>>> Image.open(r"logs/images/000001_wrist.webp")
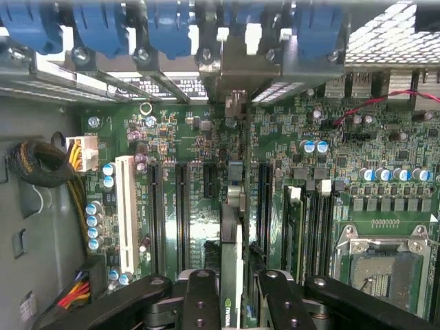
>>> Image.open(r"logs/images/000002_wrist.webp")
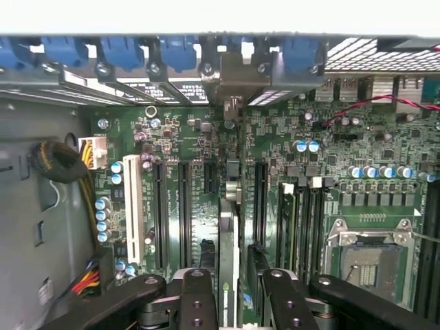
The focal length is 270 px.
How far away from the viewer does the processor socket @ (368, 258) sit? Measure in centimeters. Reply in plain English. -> Roughly 22.9cm.
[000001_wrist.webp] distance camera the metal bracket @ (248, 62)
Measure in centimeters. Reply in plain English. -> About 9.0cm from the camera.
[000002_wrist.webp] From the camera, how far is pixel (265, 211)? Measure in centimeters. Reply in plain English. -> Somewhere near 22.3cm.
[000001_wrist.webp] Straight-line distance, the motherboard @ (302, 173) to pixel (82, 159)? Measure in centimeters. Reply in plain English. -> Roughly 15.5cm.
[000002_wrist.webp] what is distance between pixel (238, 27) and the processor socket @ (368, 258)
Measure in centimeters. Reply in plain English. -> Straight line: 23.5cm.
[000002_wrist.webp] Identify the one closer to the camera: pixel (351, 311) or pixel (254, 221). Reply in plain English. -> That would be pixel (351, 311).
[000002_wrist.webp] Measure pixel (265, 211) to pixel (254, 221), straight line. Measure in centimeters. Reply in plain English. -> 1.2cm or so.
